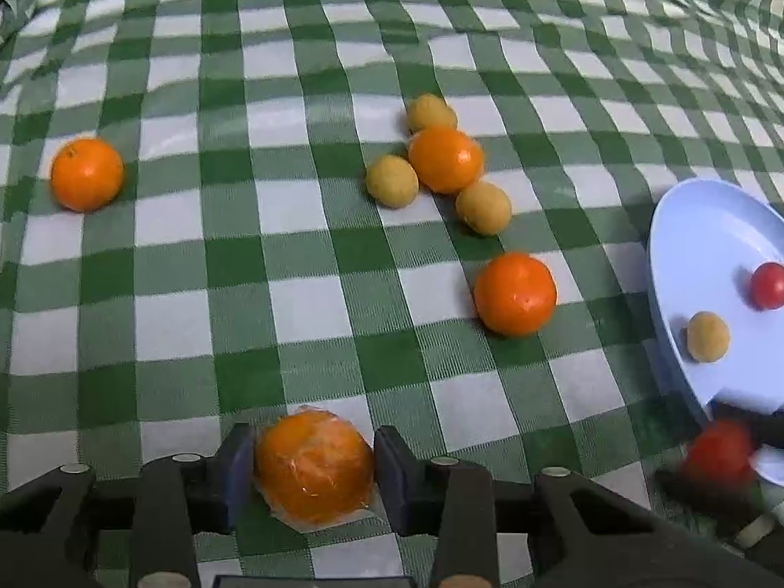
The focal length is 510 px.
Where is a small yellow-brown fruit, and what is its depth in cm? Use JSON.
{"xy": [391, 177], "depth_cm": 25.3}
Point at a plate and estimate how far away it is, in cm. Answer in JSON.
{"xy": [712, 233], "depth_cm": 26.1}
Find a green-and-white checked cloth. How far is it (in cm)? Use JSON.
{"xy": [628, 25], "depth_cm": 36.0}
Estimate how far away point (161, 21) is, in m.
0.320
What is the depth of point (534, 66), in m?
0.319
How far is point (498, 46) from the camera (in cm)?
32.6
